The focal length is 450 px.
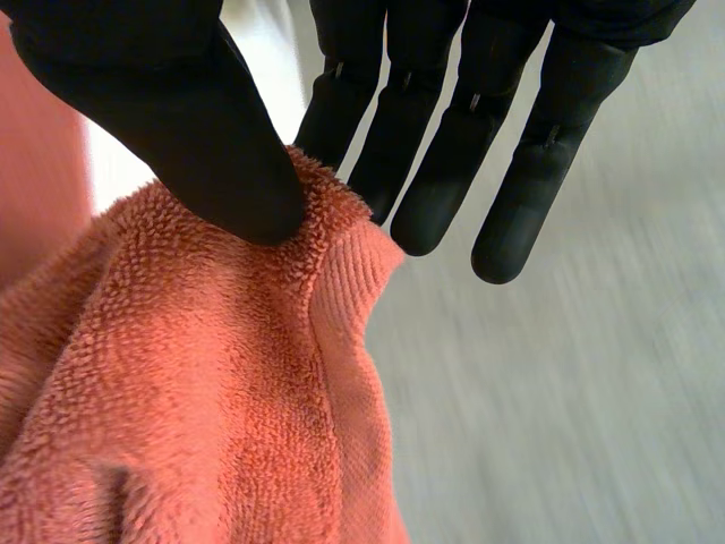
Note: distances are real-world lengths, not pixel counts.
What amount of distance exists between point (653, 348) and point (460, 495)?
0.986ft

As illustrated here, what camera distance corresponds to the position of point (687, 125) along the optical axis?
0.586m

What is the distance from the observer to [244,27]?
0.590m

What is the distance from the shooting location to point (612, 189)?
1.962 feet

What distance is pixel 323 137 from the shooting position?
0.134 metres

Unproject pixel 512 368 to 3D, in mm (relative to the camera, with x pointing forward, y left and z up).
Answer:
(587, -203, -133)

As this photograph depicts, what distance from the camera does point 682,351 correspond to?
526 millimetres

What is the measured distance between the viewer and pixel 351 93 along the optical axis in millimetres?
134

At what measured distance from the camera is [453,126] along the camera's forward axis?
0.132 metres

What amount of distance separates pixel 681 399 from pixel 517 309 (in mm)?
208

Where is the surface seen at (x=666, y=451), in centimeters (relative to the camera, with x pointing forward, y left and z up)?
(50.8, -35.4, -21.1)

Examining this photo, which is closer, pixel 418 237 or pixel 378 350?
pixel 418 237

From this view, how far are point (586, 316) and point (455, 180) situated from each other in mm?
518

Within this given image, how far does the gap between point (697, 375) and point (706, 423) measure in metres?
0.052

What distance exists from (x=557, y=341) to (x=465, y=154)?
514 millimetres

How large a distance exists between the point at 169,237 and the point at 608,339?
585 mm

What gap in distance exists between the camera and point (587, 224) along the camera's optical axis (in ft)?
1.961

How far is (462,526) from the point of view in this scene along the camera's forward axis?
1.839 ft

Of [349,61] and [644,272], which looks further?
[644,272]

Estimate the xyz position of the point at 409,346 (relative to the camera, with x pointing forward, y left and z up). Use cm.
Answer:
(64.1, -7.3, -11.2)

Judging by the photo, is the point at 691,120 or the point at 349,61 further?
the point at 691,120
